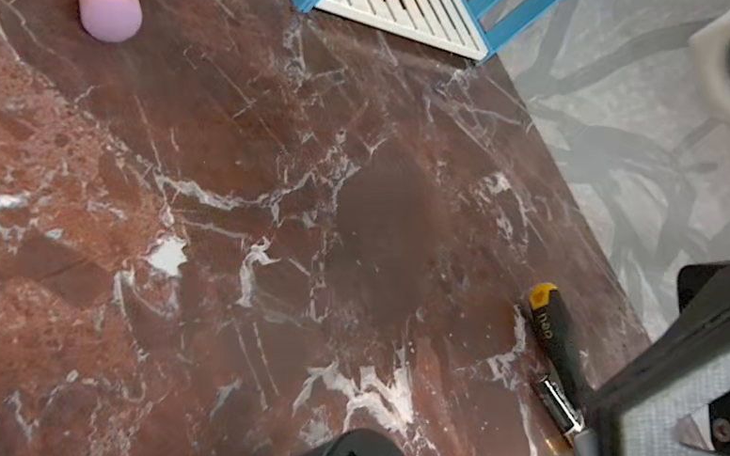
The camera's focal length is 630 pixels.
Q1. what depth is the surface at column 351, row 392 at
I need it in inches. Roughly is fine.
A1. 11 in

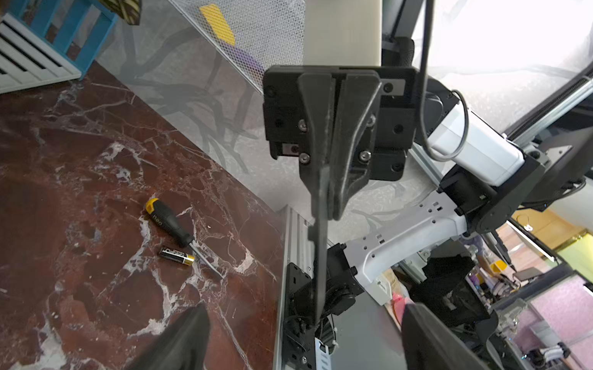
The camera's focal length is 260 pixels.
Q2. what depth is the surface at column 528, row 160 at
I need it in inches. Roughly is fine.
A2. 14 in

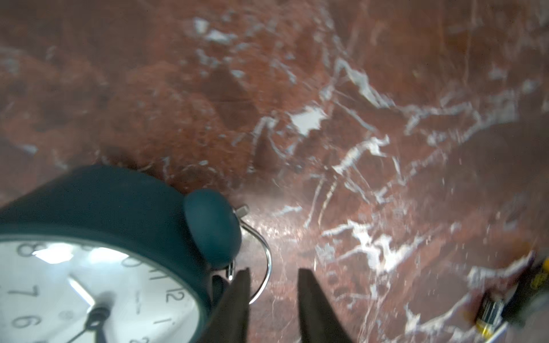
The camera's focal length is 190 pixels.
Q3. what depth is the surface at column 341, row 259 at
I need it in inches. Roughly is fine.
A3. 6 in

